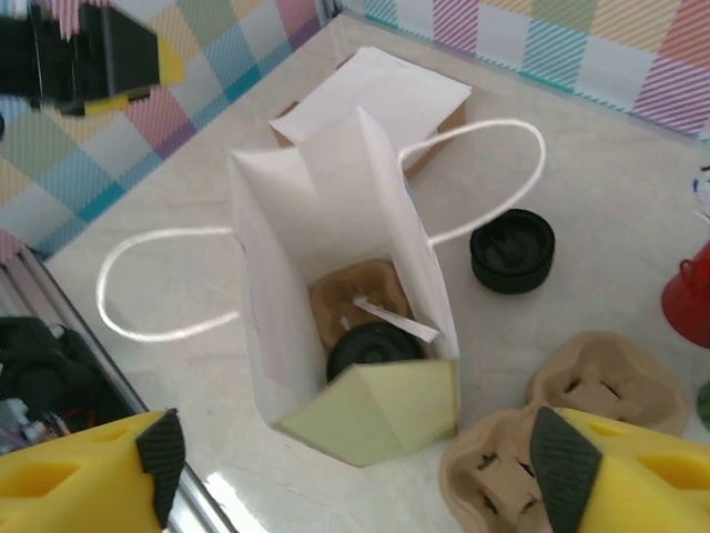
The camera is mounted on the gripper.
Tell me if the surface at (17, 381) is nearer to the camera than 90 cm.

yes

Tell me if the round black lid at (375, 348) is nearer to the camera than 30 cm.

no

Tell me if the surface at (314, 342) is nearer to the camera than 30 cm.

no

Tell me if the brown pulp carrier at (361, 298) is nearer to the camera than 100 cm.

yes

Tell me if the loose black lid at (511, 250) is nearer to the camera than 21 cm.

no

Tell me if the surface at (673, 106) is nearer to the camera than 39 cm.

no

